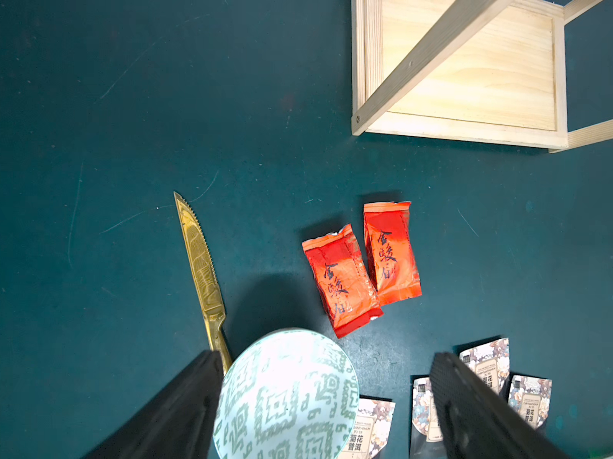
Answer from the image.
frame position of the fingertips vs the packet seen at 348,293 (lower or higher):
lower
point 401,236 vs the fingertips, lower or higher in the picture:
higher
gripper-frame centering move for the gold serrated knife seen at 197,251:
0.122m to the left, then 0.044m down
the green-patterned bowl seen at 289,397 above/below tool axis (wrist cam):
0.169m down
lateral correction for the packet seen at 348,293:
0.020m to the right
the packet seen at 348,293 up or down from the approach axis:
down
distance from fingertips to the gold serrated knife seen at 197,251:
0.192m
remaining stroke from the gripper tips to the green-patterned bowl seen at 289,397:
0.089m
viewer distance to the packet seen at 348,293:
0.253m
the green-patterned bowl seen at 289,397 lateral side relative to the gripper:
left
